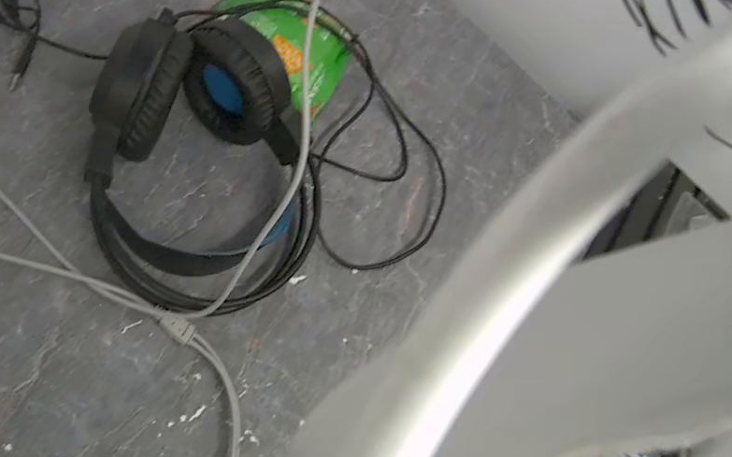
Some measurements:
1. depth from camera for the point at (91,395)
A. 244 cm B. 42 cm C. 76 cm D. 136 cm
B
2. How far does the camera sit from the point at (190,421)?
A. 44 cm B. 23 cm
A
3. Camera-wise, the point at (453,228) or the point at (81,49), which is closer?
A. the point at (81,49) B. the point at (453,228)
A
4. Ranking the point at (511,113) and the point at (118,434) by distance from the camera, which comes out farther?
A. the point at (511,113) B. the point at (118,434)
A
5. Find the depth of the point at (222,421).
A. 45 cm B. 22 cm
A
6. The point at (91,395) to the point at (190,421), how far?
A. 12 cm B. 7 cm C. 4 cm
B
